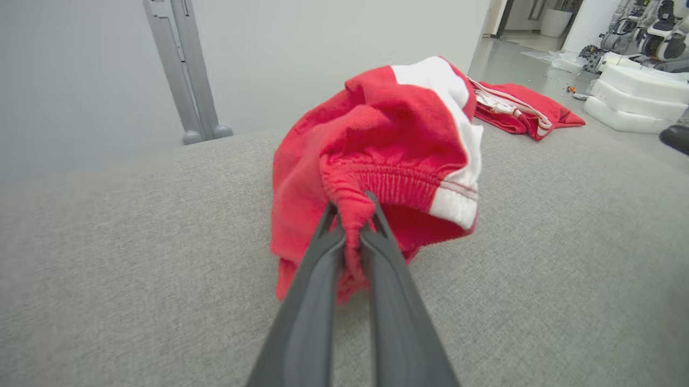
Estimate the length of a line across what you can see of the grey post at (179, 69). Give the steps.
Real span ≈ 7.8 cm
Opposite edges: (165, 74), (204, 62)
Apparent span = √((204 - 165)² + (74 - 62)²) = 41 px
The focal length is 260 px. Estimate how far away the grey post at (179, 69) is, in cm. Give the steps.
Distance from the camera = focal length · real span / apparent span = 260 · 7.8 / 41 = 49.5 cm
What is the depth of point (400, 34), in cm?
75.9
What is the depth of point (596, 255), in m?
0.211
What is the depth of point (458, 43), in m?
0.921
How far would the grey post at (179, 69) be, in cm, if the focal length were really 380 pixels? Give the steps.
Distance from the camera = focal length · real span / apparent span = 380 · 7.8 / 41 = 72.3 cm
